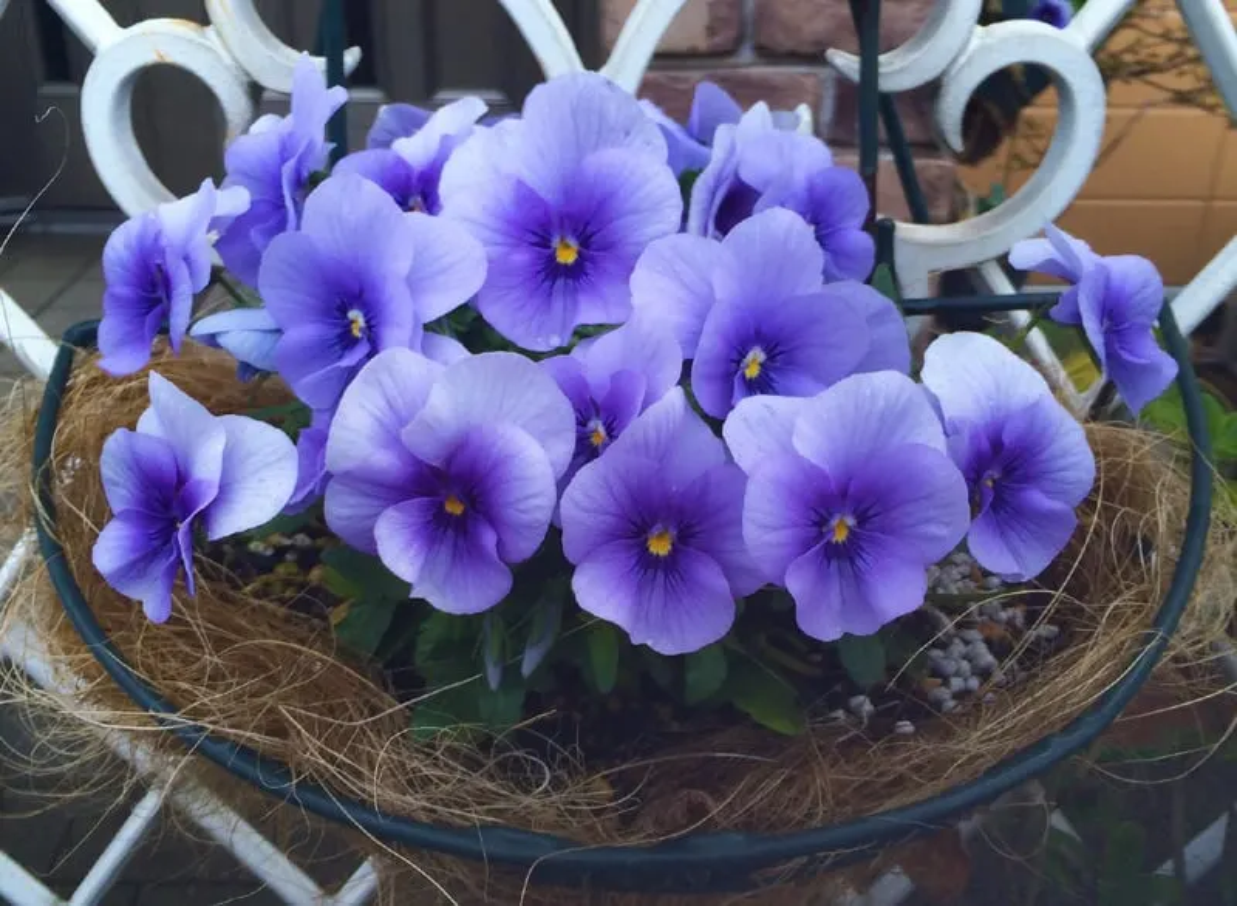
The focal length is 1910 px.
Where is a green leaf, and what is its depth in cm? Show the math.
Location: (764, 698)
Edge pixels: (730, 671), (803, 728)
Apparent size = √((803 − 730)² + (728 − 671)²) = 93 px
Physical size ≈ 2.4 cm
Depth = focal length × physical size / apparent size = 1910 × 2.4 / 93 = 49.3 cm
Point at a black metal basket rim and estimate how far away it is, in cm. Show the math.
Location: (674, 851)
Edge pixels: (136, 702), (1148, 674)
Apparent size = √((1148 − 136)² + (702 − 674)²) = 1012 px
Physical size ≈ 24.5 cm
Depth = focal length × physical size / apparent size = 1910 × 24.5 / 1012 = 46.2 cm
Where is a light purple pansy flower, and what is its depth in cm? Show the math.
Location: (563, 206)
Edge pixels: (523, 345), (600, 76)
Apparent size = √((600 − 523)² + (345 − 76)²) = 280 px
Physical size ≈ 6.8 cm
Depth = focal length × physical size / apparent size = 1910 × 6.8 / 280 = 46.4 cm
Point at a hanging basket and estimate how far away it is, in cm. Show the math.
Location: (552, 848)
Edge pixels: (61, 643), (1100, 727)
Apparent size = √((1100 − 61)² + (727 − 643)²) = 1042 px
Physical size ≈ 26.2 cm
Depth = focal length × physical size / apparent size = 1910 × 26.2 / 1042 = 48.0 cm
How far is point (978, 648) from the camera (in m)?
0.533
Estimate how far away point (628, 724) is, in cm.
51.0
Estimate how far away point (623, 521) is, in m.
0.436
